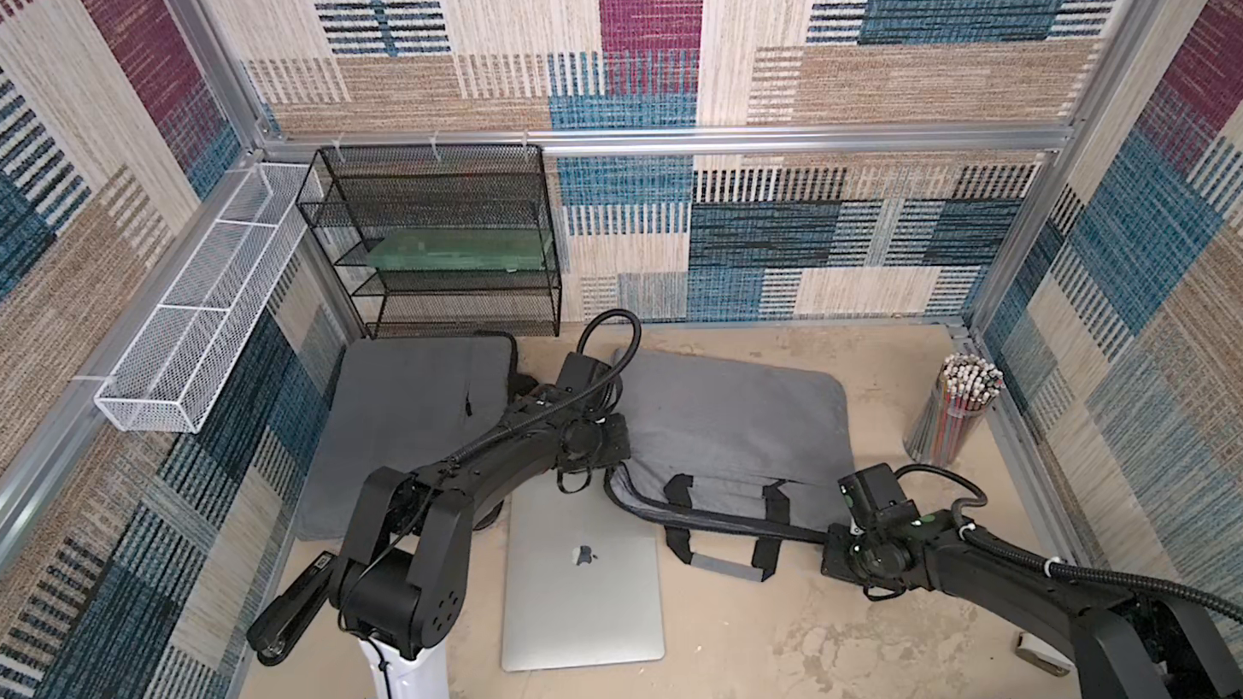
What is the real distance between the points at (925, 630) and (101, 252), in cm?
108.0
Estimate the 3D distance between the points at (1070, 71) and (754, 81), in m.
0.442
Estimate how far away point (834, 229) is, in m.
1.121
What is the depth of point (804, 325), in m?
1.266
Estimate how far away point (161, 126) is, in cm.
77.4
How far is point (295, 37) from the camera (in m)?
0.847
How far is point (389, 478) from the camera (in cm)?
53.3
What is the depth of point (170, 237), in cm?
78.9
